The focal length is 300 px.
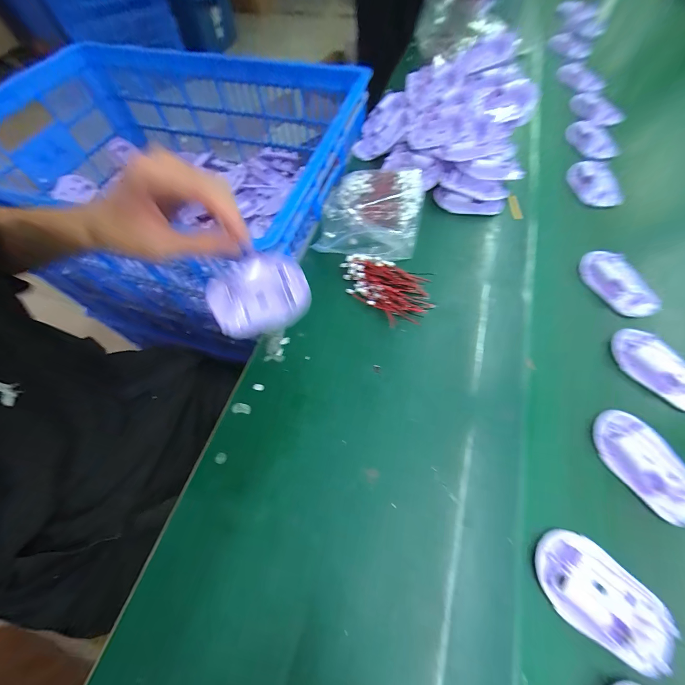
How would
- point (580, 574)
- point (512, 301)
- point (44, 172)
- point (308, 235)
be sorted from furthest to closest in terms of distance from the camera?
point (44, 172)
point (308, 235)
point (512, 301)
point (580, 574)

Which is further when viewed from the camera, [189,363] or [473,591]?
[189,363]

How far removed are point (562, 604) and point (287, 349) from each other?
0.333 metres

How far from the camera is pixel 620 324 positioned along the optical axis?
353 millimetres

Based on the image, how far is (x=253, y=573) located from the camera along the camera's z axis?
0.253 meters

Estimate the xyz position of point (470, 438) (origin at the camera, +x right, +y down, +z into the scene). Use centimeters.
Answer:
(12.8, 9.5, 29.6)

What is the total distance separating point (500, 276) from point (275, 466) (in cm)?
35.2

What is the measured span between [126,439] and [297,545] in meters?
0.226

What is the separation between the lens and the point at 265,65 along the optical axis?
0.549 m

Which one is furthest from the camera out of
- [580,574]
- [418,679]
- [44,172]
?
[44,172]

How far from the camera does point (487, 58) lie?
48.9cm

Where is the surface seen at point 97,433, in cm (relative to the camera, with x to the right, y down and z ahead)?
(-26.3, 9.7, 31.9)

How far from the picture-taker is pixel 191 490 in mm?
282

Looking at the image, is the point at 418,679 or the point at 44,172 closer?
the point at 418,679

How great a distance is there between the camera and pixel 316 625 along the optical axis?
23.5 centimetres

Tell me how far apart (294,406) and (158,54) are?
29.49 inches

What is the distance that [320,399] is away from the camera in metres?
0.327

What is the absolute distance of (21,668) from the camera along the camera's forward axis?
66.6cm

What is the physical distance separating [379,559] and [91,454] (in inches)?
11.99

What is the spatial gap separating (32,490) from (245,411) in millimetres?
198

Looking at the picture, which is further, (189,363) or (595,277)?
(189,363)

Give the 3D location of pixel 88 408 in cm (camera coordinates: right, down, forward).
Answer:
(-27.5, 7.1, 32.2)

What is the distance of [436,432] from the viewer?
30.0 centimetres
